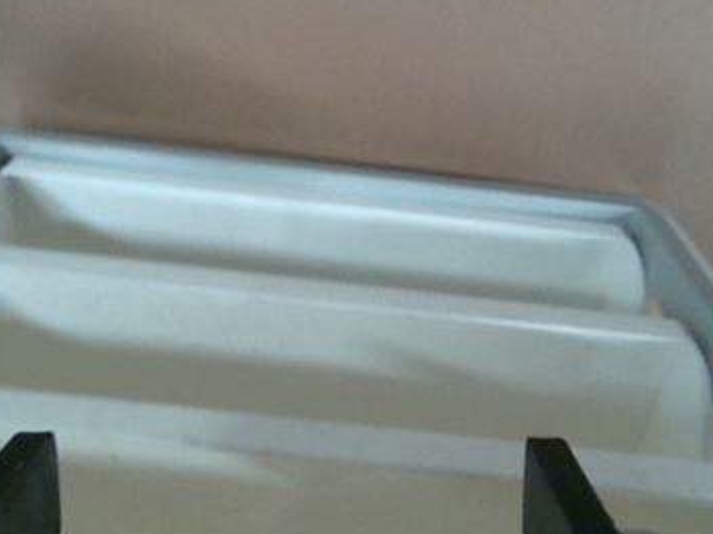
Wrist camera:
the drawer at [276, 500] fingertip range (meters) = 0.029
